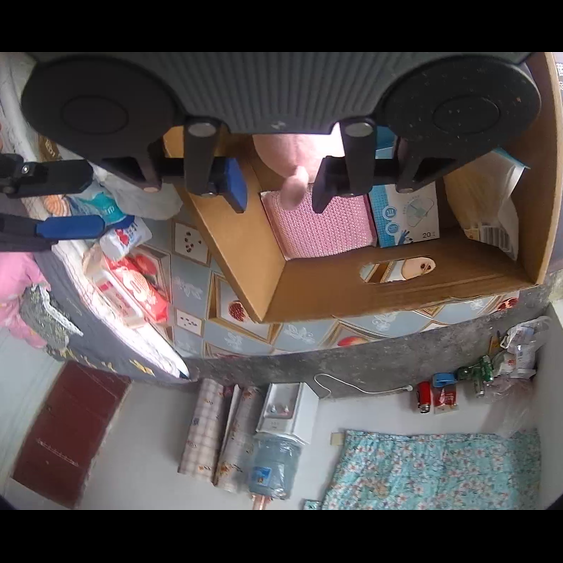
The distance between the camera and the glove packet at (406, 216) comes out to 0.248 m.
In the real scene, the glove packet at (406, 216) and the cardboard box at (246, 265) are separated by 0.170 m, point to point.
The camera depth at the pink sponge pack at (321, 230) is 0.275 m.
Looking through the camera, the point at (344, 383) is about 1.549 m away.
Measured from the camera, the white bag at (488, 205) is 0.168 m away.
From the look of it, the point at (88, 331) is 0.664 m from the camera.
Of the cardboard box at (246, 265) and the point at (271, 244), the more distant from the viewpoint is the point at (271, 244).
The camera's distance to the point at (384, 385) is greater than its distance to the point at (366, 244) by 1.212 m.
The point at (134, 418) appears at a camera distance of 2.235 m.
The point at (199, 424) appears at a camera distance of 1.688 m.
